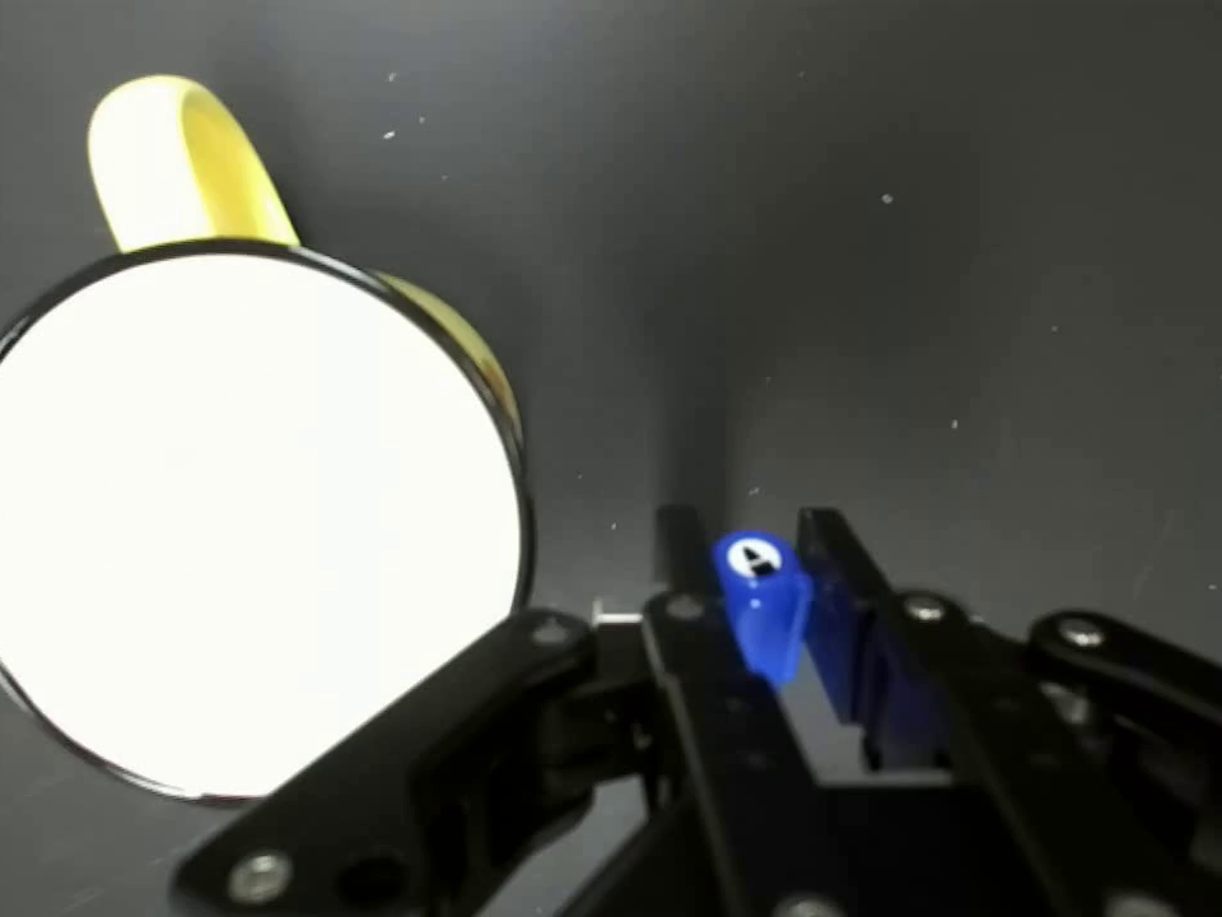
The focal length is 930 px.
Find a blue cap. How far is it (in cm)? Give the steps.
Location: (766, 583)
Edges: (753, 531), (789, 679)
Size in pixels = √((789 − 753)² + (679 − 531)²) = 152 px
Real size ≈ 2.6 cm
Distance = focal length × real size / size in pixels = 930 × 2.6 / 152 = 15.9 cm
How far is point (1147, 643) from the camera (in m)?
0.118
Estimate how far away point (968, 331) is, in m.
0.240
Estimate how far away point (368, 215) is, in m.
0.229
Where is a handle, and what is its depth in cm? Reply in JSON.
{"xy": [178, 173], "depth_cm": 14.9}
